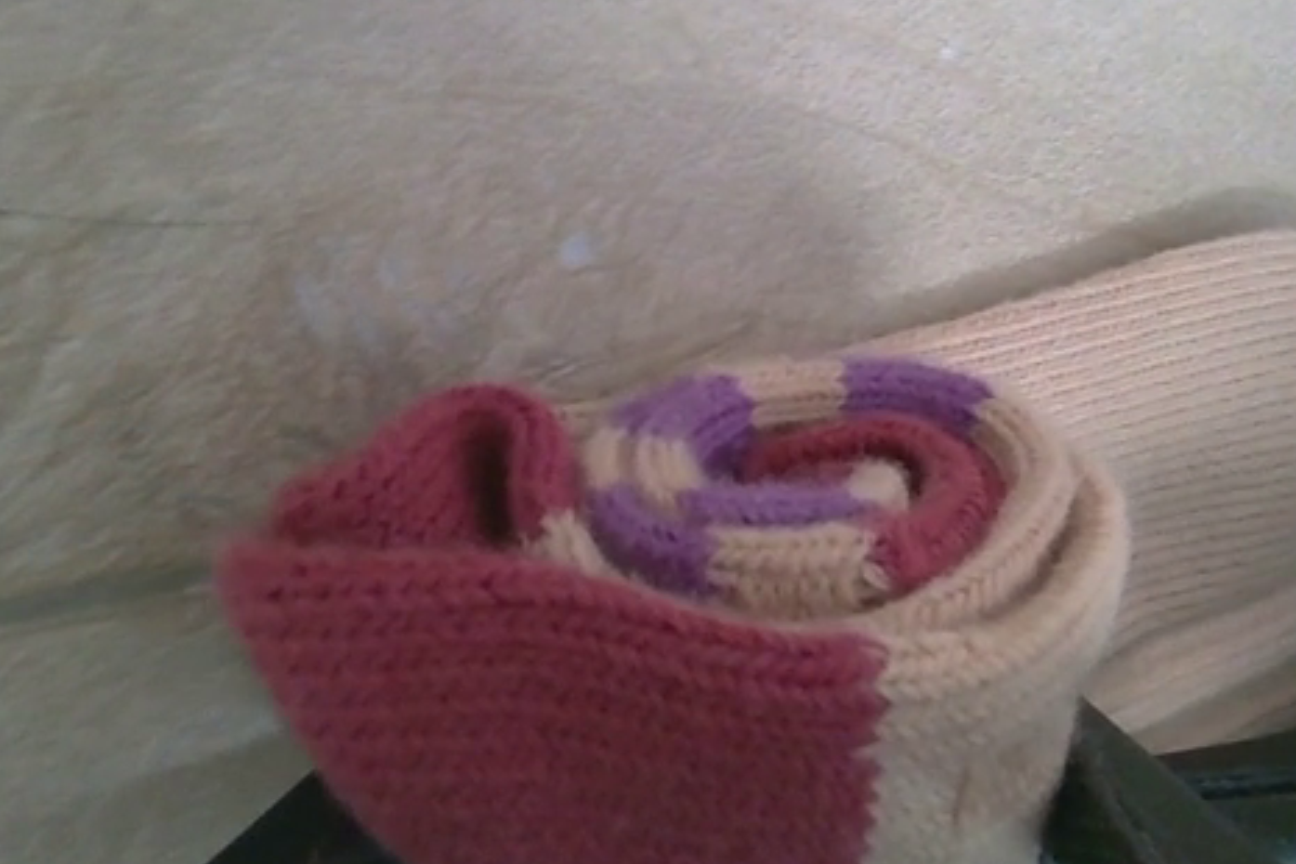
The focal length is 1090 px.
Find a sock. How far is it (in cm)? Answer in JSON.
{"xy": [703, 675], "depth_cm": 6.2}
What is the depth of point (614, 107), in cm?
9.0
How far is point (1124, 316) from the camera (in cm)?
12.2
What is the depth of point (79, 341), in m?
0.07
